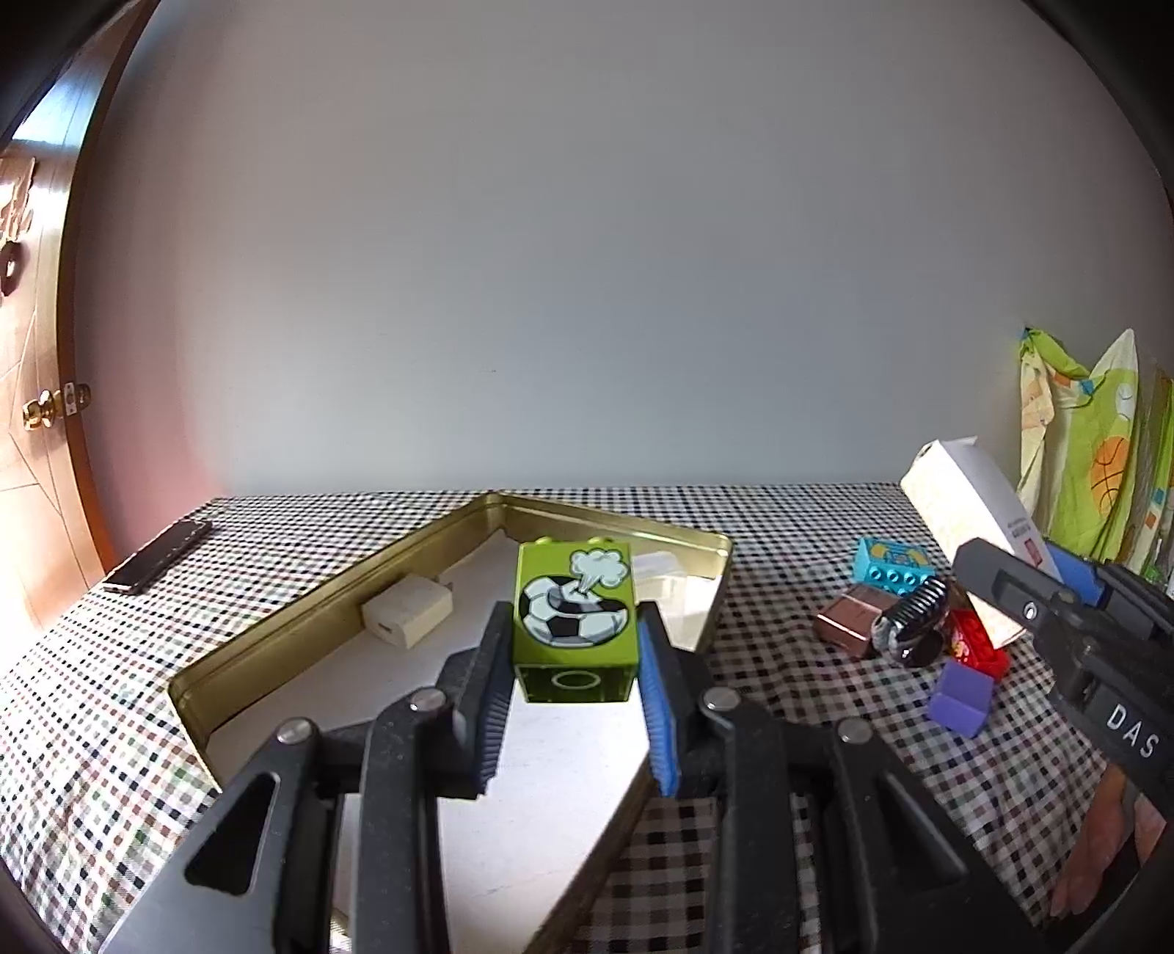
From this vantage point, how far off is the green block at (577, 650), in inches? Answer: 4.2in.
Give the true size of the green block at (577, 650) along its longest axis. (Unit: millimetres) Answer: 45mm.
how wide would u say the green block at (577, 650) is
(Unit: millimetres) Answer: 31mm.
